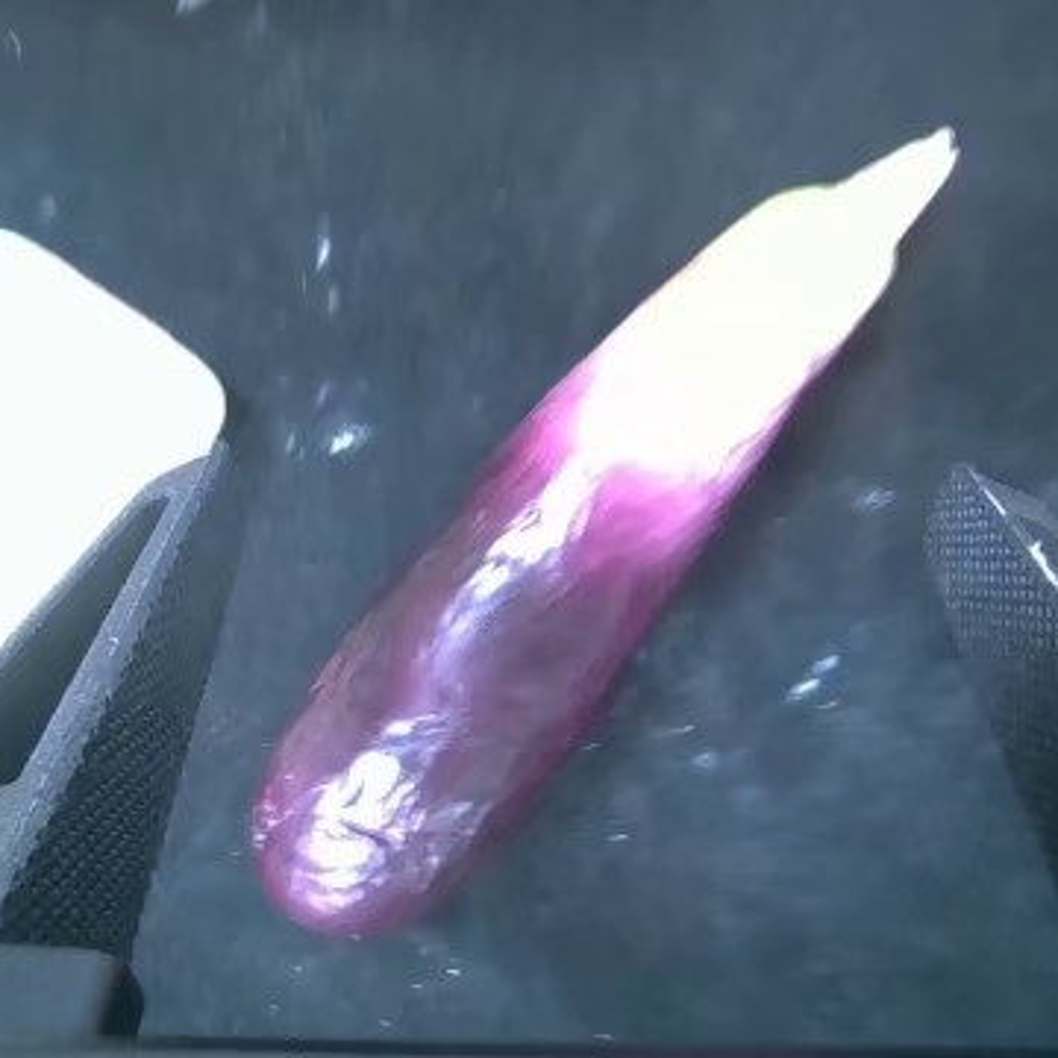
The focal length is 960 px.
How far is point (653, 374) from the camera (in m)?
0.149
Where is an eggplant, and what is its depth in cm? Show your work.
Position in the image: (456, 692)
Endpoints: (289, 915), (851, 177)
Apparent size = sqrt((851 - 289)^2 + (915 - 177)^2) = 928 px
Actual size: about 15.8 cm
Distance from the camera = focal length * actual size / apparent size = 960 * 15.8 / 928 = 16.3 cm
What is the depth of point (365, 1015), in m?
0.200
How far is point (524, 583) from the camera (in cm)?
15.1
